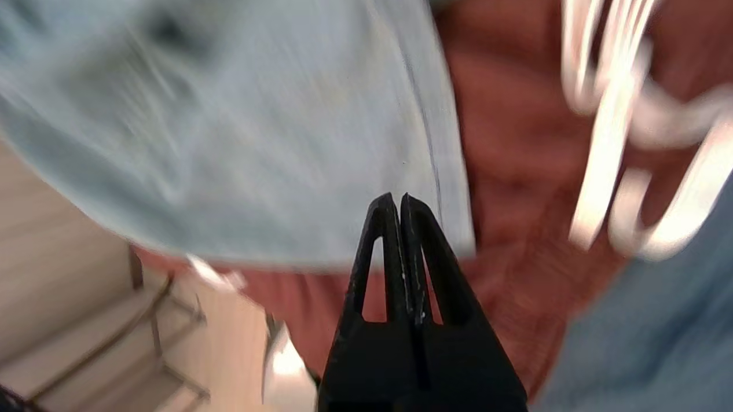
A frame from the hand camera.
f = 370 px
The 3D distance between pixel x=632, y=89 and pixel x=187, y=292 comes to 160.6 centimetres.
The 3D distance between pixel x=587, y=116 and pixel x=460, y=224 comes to 7.0 centimetres.
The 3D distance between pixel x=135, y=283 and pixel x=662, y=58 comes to 177.7 centimetres.
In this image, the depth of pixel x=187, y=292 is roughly 146.6 centimetres.
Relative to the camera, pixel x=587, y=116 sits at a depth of 13.8 centimetres.
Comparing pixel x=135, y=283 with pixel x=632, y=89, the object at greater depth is pixel x=135, y=283.
